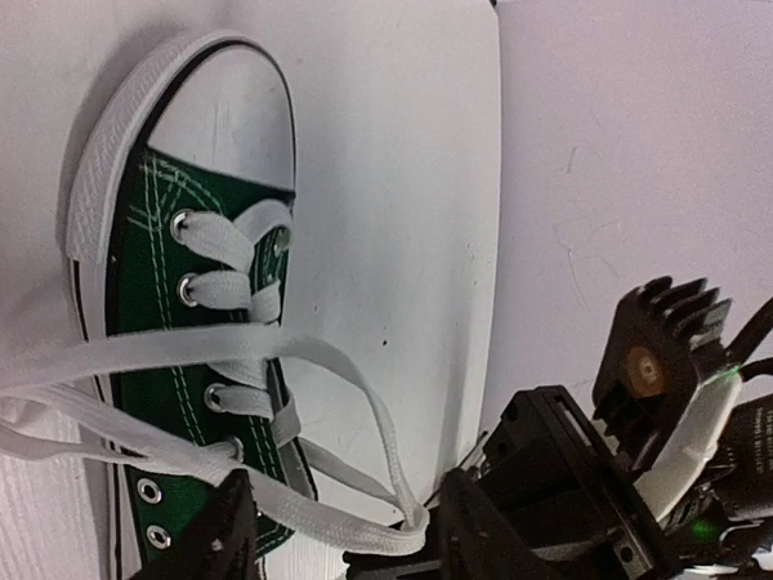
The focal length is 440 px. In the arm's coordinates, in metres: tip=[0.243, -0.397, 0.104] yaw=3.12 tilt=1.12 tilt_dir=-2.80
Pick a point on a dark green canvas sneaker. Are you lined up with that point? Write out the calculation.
Dark green canvas sneaker: at (190, 147)
Where the gripper would land if lowered straight down: (186, 424)
Offset right in the image ≈ 0.008 m
Offset up in the image ≈ 0.081 m
Image right, in the arm's axes = (cos(yaw), sin(yaw)) = (cos(3.12), sin(3.12)) = (-1.000, 0.022)
Image up, in the arm's axes = (-sin(yaw), cos(yaw)) = (-0.022, -1.000)
Move = offset right × image right + offset up × image up = 0.008 × (-1.000, 0.022) + 0.081 × (-0.022, -1.000) = (-0.010, -0.081) m
Target = tip + move = (0.243, -0.397) + (-0.010, -0.081) = (0.233, -0.478) m
Distance to move = √((-0.010)² + (-0.081)²) = 0.082 m
Lined up (within 0.02 m)? 0.082 ≥ 0.02, so no
